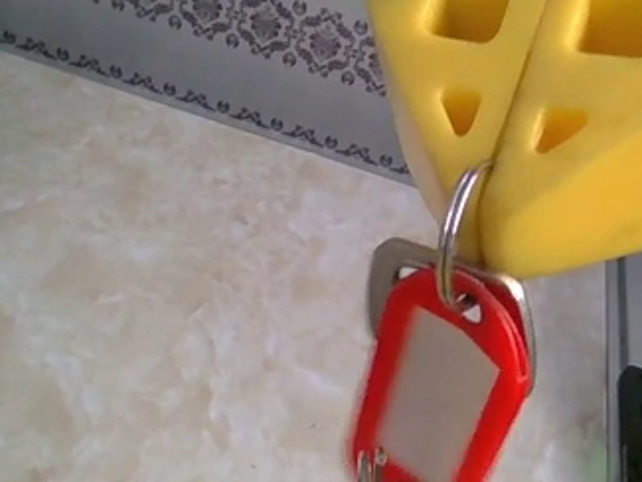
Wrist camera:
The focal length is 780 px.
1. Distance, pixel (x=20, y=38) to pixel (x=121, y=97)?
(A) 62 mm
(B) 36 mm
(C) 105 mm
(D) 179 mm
D
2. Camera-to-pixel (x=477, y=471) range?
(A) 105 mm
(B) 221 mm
A
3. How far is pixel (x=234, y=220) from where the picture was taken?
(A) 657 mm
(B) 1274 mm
A
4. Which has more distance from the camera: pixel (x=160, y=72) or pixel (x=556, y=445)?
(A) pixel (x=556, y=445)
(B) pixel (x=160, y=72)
B
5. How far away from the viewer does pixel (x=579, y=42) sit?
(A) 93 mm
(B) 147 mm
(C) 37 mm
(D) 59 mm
A
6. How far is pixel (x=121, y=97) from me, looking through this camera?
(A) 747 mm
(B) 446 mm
A
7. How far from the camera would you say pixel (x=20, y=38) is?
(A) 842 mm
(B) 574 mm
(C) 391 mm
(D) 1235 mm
A
